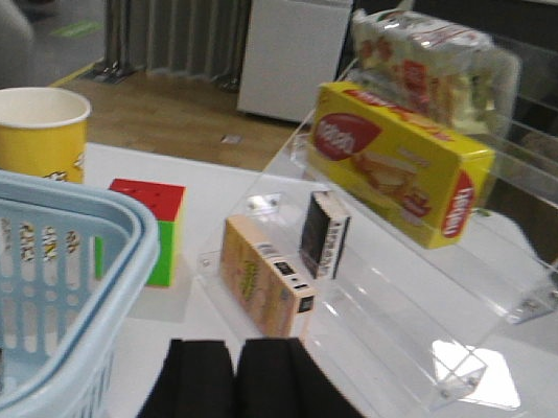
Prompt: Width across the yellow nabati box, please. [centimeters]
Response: 9.4 centimeters

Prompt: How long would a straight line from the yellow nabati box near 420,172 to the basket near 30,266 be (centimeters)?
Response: 33.6 centimeters

